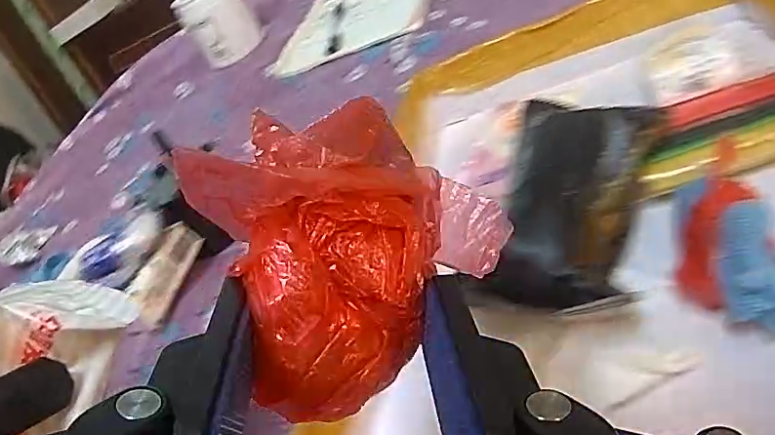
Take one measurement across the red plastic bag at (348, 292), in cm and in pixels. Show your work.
Physical size: about 5.9 cm
Edge pixels: (293, 132), (382, 388)
Size in pixels = sqrt((382 - 293)^2 + (388 - 132)^2) = 271 px
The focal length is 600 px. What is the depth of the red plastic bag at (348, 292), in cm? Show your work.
Depth = focal length * physical size / size in pixels = 600 * 5.9 / 271 = 13.1 cm
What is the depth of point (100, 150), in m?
0.79
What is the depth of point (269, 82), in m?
0.65
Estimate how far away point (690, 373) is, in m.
0.17
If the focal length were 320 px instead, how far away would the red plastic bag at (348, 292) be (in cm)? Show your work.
Depth = focal length * physical size / size in pixels = 320 * 5.9 / 271 = 7.0 cm
